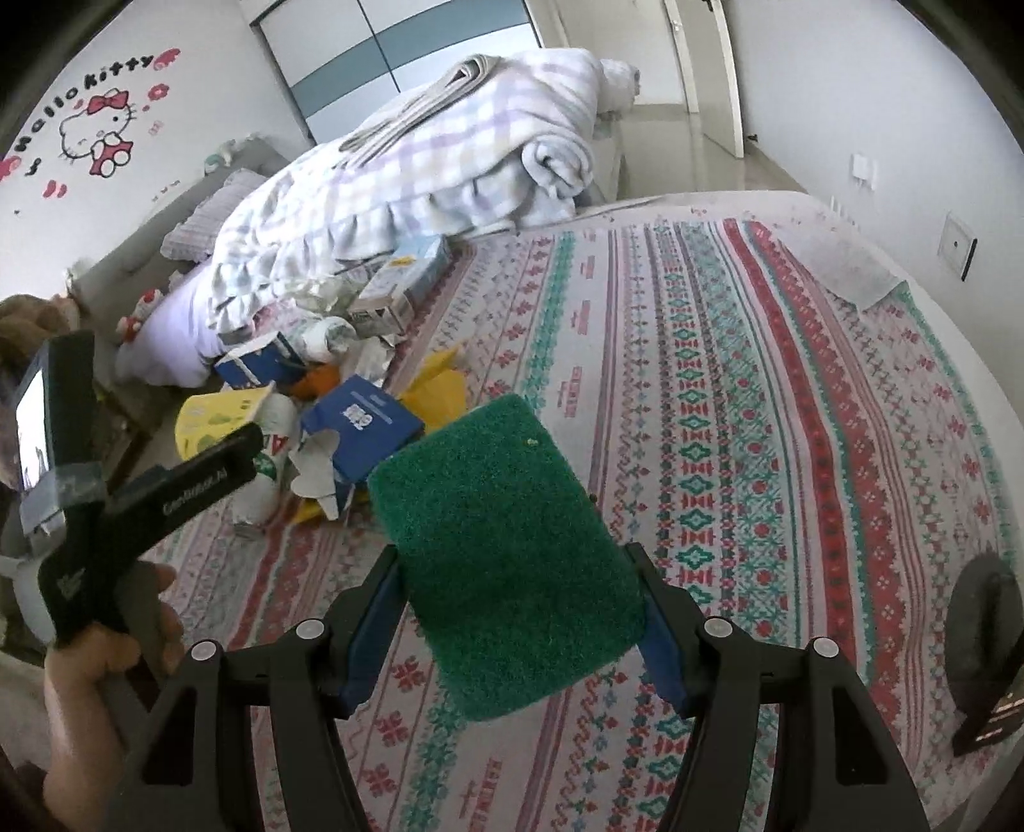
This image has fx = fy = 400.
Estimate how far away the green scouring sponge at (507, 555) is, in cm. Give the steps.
Real span ≈ 5.5 cm
Edges: (411, 607), (595, 508)
Span in the image = √((595 − 411)² + (607 − 508)²) = 209 px
Distance from the camera = focal length × real span ÷ span in the image = 400 × 5.5 ÷ 209 = 10.5 cm
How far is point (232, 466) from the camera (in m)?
0.144
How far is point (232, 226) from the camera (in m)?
0.432
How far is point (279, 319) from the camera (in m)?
0.438
